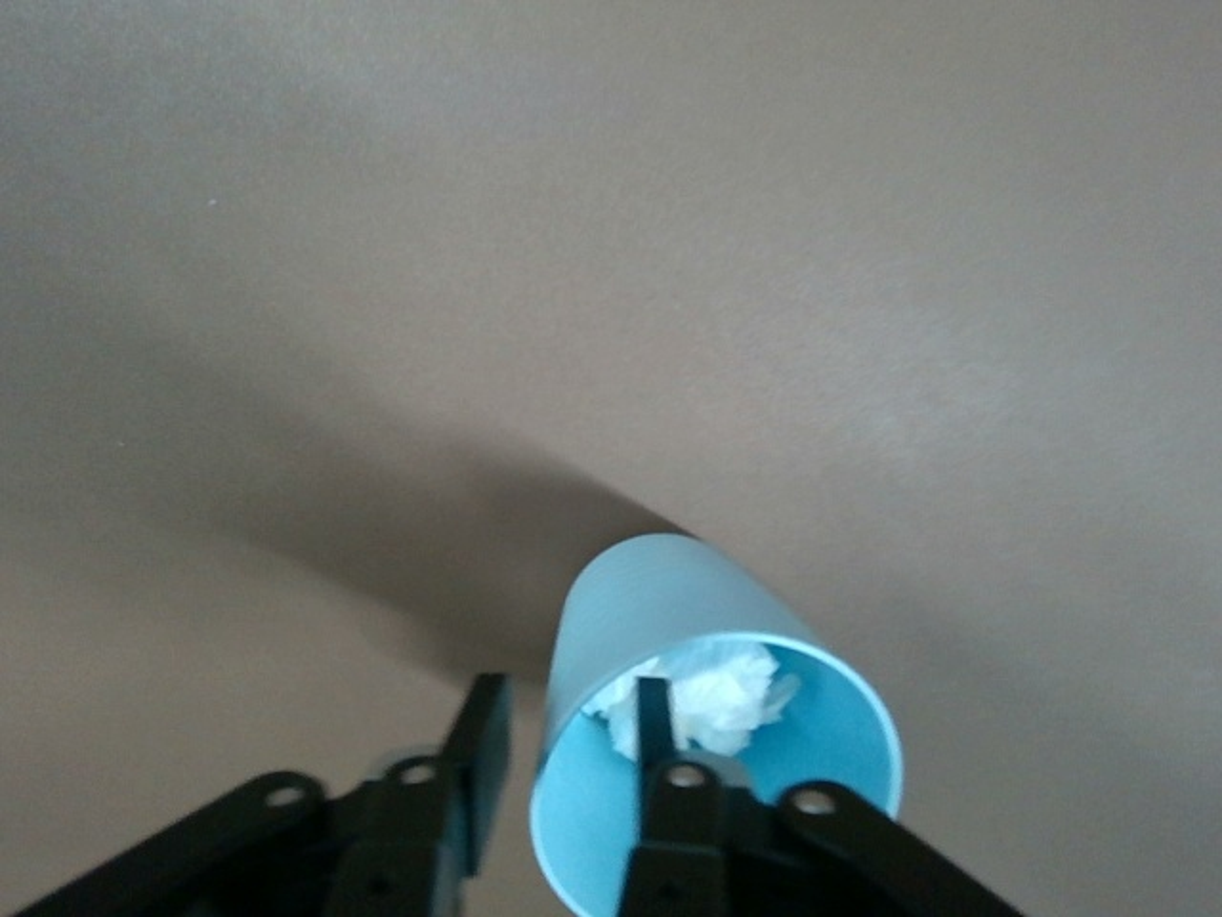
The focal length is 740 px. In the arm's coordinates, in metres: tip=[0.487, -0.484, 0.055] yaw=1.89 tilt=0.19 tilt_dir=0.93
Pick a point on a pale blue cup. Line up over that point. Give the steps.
Pale blue cup: at (655, 593)
Spot straight below the gripper: (560, 628)
Gap right in the picture ≈ 0.021 m
Gap up in the picture ≈ 0.031 m
Picture right, in the arm's axes = (cos(yaw), sin(yaw)) = (cos(1.89), sin(1.89)) = (-0.314, 0.949)
Picture up, in the arm's axes = (-sin(yaw), cos(yaw)) = (-0.949, -0.314)
Move = gap right * picture right + gap up * picture up = 0.021 * (-0.314, 0.949) + 0.031 * (-0.949, -0.314) = (-0.036, 0.010) m
New position = tip + move = (0.487, -0.484) + (-0.036, 0.010) = (0.451, -0.474) m
Distance to move = sqrt((-0.036)^2 + 0.010^2) = 0.037 m
Lined up before the move (within 0.02 m)? 0.037 >= 0.02, so no
